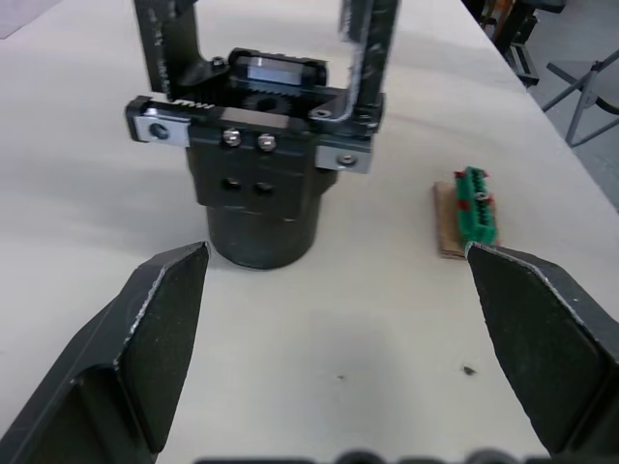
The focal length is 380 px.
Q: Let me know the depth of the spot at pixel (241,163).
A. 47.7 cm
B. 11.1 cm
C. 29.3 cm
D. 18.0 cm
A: B. 11.1 cm
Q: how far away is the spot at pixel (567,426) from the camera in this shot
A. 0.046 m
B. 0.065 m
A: B. 0.065 m
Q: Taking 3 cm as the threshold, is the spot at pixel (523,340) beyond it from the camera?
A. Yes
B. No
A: A. Yes
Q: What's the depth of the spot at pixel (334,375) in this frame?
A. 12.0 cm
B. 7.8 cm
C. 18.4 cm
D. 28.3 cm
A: A. 12.0 cm
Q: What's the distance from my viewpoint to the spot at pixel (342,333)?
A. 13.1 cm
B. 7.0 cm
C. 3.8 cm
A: A. 13.1 cm
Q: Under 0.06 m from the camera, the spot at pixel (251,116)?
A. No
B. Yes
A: A. No
